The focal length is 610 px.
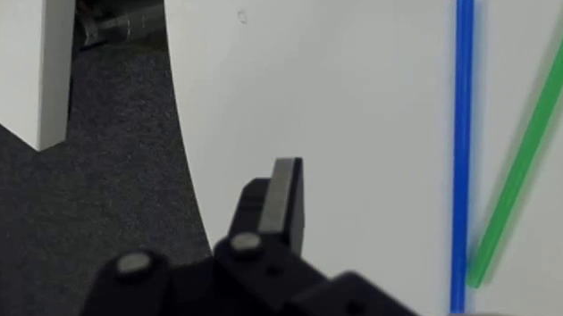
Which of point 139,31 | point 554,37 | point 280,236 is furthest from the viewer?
point 139,31

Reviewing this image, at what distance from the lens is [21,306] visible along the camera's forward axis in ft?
8.43

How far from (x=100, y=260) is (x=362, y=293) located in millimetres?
2091

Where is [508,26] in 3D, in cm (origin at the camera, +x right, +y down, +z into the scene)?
(10.4, -6.0, 26.8)

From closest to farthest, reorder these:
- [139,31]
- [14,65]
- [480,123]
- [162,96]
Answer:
[480,123] < [14,65] < [139,31] < [162,96]

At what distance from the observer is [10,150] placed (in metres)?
2.15

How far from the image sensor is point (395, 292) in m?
0.38

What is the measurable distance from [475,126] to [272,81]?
12.7cm

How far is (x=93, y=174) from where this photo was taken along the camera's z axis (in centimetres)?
191.7

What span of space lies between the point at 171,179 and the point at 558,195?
1.48m

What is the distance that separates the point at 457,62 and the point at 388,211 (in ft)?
0.34

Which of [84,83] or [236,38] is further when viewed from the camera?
[84,83]

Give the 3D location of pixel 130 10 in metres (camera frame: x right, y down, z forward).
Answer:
(-0.119, -0.119, 0.495)

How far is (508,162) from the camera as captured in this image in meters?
0.30

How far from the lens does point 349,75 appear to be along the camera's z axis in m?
0.33

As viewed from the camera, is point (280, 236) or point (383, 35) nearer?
point (280, 236)

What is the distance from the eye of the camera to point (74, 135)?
1.89m

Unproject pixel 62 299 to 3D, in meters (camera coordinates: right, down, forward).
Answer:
(-0.775, 0.500, 2.344)

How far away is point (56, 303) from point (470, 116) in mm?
2328

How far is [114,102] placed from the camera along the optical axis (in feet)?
5.62

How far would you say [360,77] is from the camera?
1.076ft

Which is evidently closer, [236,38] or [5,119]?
[236,38]

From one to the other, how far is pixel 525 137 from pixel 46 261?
2.25 m
